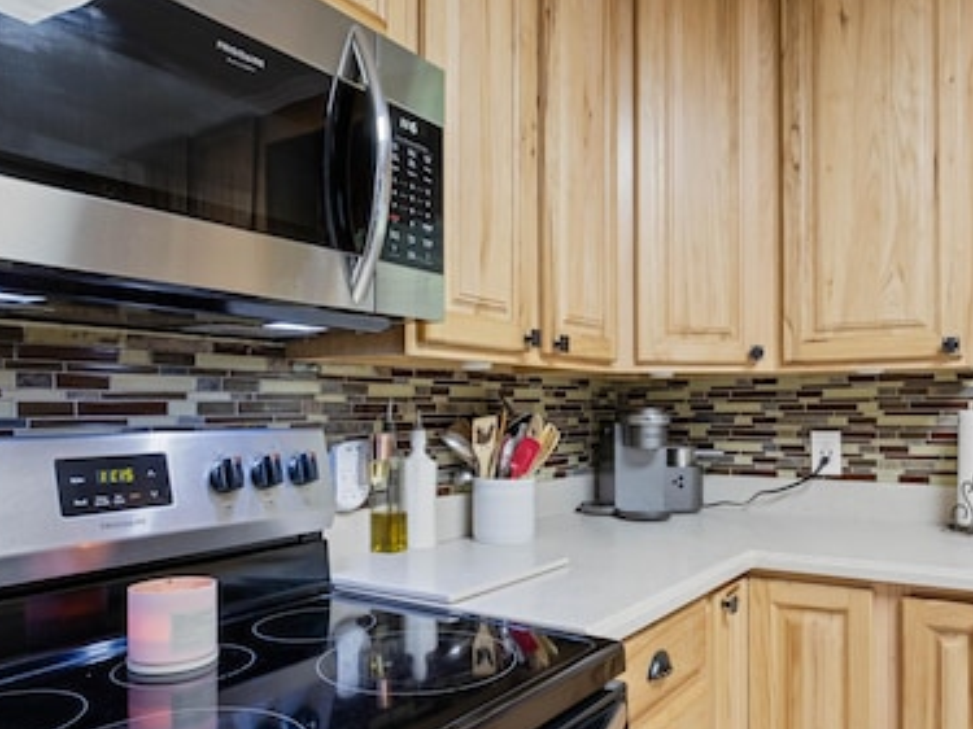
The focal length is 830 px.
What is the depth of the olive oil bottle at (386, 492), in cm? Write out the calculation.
Opposite edges: (384, 430), (389, 554)
Actual size ≈ 24.1 cm
Size in pixels = √((389 − 384)² + (554 − 430)²) = 124 px
Depth = focal length × actual size / size in pixels = 830 × 24.1 / 124 = 161.3 cm
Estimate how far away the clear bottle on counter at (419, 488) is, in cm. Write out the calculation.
Opposite edges: (418, 427), (420, 550)
Actual size ≈ 24.2 cm
Size in pixels = √((420 − 418)² + (550 − 427)²) = 123 px
Depth = focal length × actual size / size in pixels = 830 × 24.2 / 123 = 163.3 cm
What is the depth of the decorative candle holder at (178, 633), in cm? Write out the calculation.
Opposite edges: (172, 576), (172, 677)
Actual size ≈ 11.6 cm
Size in pixels = 677 − 576 = 101 px
Depth = focal length × actual size / size in pixels = 830 × 11.6 / 101 = 95.3 cm
